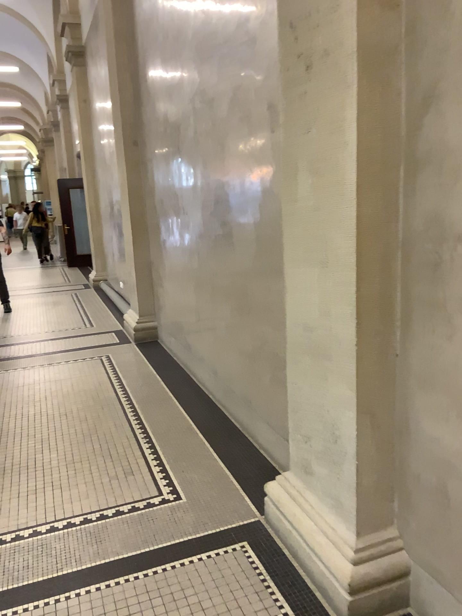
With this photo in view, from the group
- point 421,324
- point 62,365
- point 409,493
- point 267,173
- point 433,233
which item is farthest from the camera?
point 62,365

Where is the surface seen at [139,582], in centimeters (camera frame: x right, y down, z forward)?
(-38, 114, 212)

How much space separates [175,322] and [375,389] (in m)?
3.29

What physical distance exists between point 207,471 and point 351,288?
1.67 m

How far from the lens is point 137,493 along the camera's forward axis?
2.78 meters

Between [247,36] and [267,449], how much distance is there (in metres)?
2.30

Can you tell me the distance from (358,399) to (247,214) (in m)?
1.49

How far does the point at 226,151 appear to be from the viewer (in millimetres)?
3174

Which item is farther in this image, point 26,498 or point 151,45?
point 151,45

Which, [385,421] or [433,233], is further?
[385,421]

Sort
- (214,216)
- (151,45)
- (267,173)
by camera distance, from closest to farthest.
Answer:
1. (267,173)
2. (214,216)
3. (151,45)

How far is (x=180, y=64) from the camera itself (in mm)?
3846

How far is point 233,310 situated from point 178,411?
981 millimetres

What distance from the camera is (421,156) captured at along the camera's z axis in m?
1.60

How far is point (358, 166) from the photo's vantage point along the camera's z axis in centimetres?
165

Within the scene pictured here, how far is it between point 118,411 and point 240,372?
1.10 meters

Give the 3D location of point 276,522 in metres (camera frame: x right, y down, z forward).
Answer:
(0.21, 0.99, 2.36)

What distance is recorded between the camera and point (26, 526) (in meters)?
2.52

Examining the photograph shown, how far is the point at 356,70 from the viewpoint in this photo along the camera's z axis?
5.20ft

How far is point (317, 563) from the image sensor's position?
6.64ft

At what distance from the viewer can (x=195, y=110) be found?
11.9ft

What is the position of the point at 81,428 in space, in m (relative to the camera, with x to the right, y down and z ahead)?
(-1.05, 0.86, 3.60)

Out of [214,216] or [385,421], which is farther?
[214,216]
